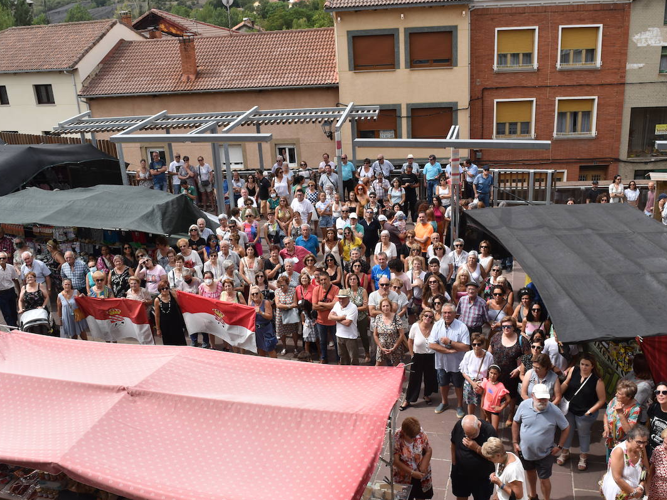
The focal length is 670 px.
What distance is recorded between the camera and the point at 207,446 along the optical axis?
6043 millimetres

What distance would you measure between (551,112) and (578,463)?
833 inches

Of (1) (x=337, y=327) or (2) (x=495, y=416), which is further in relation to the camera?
(1) (x=337, y=327)

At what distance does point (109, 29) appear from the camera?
3281 centimetres

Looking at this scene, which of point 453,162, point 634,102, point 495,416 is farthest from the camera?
point 634,102

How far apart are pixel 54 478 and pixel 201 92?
22.9m

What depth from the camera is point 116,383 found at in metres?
6.84

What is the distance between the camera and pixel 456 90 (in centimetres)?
2641

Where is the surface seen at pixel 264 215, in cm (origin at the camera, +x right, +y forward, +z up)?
(-185, 1803, 92)

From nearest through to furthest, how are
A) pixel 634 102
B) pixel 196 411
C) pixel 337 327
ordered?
pixel 196 411 < pixel 337 327 < pixel 634 102

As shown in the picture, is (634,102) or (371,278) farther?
(634,102)

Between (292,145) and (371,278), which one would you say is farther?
(292,145)

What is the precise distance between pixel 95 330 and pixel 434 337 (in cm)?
608

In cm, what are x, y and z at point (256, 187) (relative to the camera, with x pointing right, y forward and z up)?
(-216, 1898, 175)

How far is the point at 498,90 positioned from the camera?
87.3ft

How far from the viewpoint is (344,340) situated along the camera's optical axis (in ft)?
33.5

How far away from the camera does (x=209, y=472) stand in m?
5.77

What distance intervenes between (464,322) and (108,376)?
4.96 metres

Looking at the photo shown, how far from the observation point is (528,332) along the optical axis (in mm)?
8810

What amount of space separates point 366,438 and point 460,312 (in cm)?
410

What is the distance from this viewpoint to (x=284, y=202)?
49.9ft

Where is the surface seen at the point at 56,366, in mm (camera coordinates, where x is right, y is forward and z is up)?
(-3089, 7461, -1301)

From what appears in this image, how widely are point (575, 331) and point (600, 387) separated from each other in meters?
0.94
